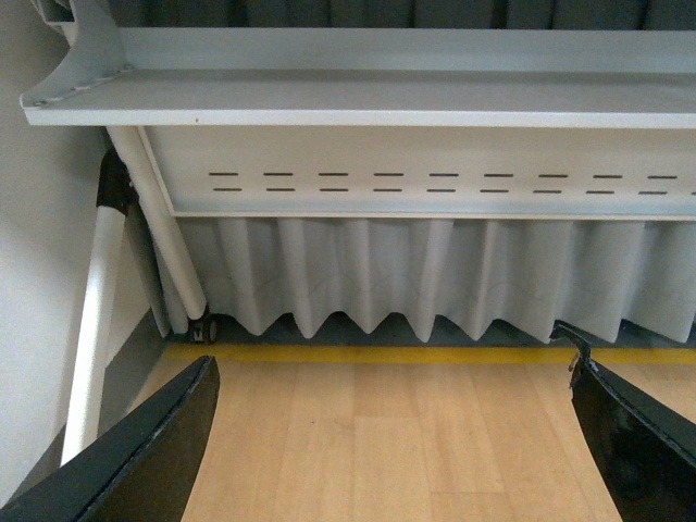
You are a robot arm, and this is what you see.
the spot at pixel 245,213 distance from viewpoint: 0.721 metres
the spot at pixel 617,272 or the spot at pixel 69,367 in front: the spot at pixel 69,367
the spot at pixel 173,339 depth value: 0.926 metres
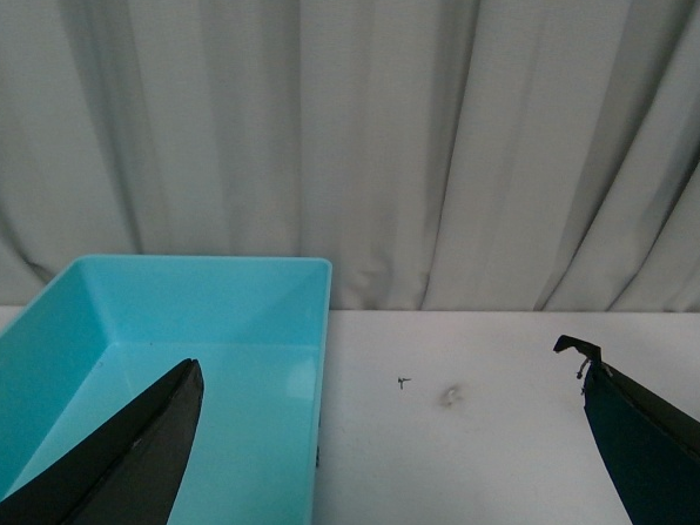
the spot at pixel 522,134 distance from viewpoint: 0.402 metres
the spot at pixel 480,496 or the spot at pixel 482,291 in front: the spot at pixel 480,496
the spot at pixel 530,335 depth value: 0.518 metres
